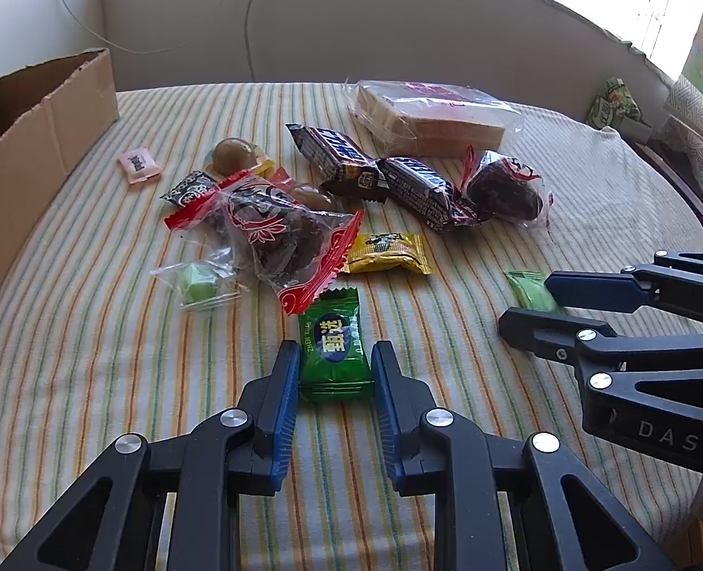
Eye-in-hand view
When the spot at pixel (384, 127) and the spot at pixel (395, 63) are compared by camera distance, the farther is the spot at pixel (395, 63).
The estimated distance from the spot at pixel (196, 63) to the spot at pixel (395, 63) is 38.6 cm.
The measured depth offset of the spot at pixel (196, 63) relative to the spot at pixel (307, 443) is 40.9 cm.
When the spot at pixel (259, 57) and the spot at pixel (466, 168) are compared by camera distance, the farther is the spot at pixel (259, 57).
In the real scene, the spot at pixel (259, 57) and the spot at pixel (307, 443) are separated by 65.4 cm, point to point.
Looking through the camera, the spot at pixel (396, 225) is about 18.5 cm away.
